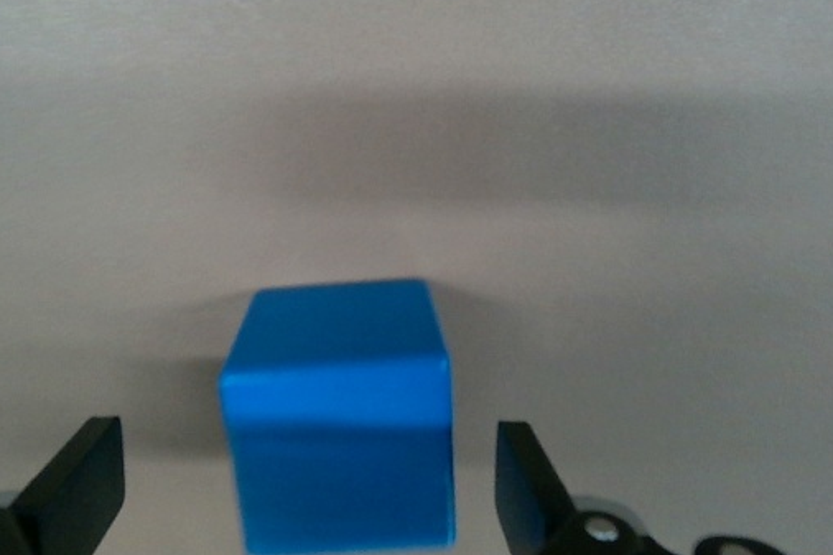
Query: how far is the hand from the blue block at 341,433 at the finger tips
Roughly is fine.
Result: 0.03 m.
